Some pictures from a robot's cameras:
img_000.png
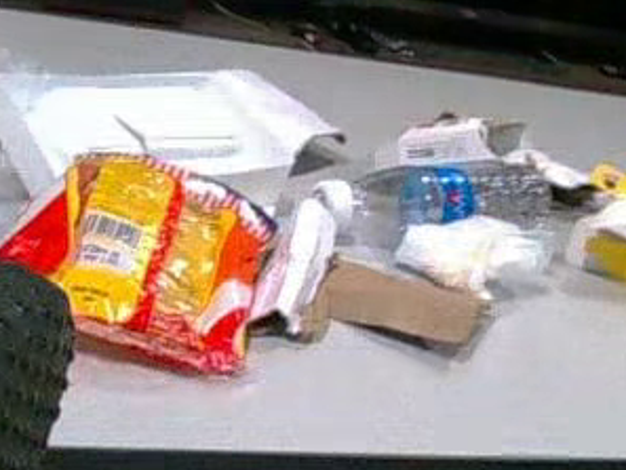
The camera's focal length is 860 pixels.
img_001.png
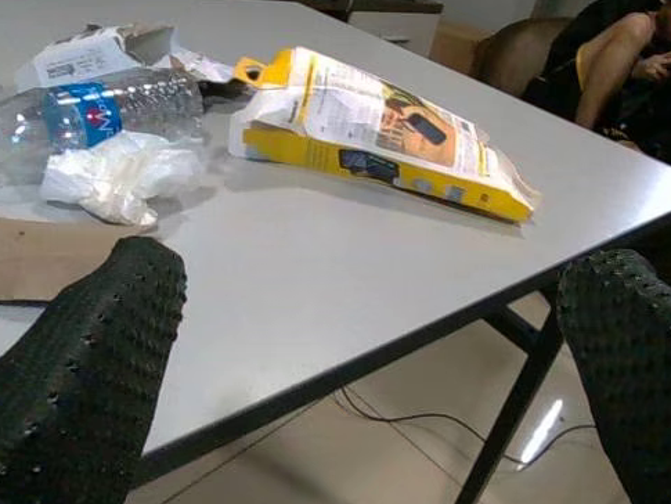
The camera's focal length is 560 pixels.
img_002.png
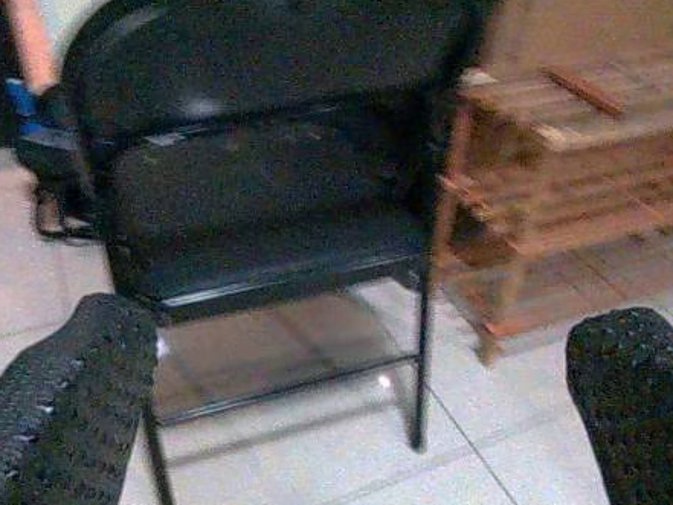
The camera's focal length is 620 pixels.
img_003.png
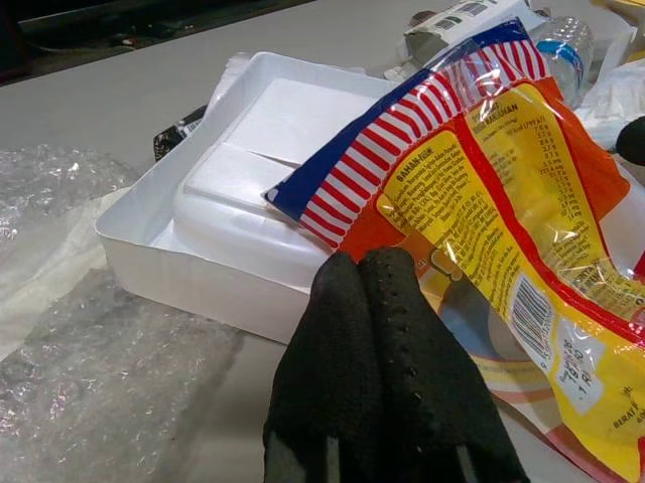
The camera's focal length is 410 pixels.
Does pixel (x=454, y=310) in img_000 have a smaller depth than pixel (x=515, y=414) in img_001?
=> yes
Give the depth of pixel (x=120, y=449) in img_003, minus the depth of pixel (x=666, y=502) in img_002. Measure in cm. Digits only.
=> 3.7
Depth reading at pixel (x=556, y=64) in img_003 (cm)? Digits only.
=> 23.7
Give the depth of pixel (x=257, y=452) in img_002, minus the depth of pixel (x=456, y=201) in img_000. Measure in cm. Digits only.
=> 44.5
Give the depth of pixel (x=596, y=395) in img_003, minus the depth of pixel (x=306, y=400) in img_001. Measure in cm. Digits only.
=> -12.5
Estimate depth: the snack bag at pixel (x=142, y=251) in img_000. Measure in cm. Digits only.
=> 36.8
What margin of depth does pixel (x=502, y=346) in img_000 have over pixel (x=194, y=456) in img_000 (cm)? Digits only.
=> 11.6
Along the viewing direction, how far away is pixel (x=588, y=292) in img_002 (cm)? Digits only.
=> 123.1
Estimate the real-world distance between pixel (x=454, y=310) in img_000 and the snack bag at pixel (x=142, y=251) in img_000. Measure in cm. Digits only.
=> 15.2
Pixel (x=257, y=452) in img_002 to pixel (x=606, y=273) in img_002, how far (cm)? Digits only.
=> 79.5
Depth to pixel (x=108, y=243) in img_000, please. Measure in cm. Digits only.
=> 36.1
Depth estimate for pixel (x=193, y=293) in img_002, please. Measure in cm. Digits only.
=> 70.8
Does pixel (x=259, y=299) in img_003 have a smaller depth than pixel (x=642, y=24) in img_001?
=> yes
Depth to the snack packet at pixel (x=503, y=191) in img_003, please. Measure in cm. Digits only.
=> 12.8
